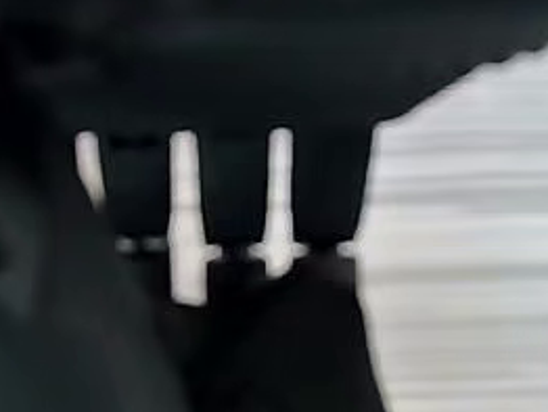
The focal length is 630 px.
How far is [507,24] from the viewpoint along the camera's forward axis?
6.4 centimetres

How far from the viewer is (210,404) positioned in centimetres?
9.0

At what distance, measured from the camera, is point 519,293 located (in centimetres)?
80.2

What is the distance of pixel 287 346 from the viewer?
0.10 metres

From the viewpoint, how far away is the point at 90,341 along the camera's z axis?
0.206 feet

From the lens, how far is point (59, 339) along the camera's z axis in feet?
0.20

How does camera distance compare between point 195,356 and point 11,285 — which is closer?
point 11,285

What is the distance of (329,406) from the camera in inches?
3.62

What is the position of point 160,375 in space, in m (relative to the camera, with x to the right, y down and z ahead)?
(-0.013, 0.020, 0.071)

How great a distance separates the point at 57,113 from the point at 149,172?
0.05 metres

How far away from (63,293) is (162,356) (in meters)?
0.02

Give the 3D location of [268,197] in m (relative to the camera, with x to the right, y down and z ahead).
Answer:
(-0.001, -0.001, 0.116)

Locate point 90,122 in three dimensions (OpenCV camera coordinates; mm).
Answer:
(-21, -9, 71)

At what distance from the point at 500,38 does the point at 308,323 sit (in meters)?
0.05

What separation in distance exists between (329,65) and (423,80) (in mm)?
11

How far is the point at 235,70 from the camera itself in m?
0.07

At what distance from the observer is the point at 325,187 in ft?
0.37
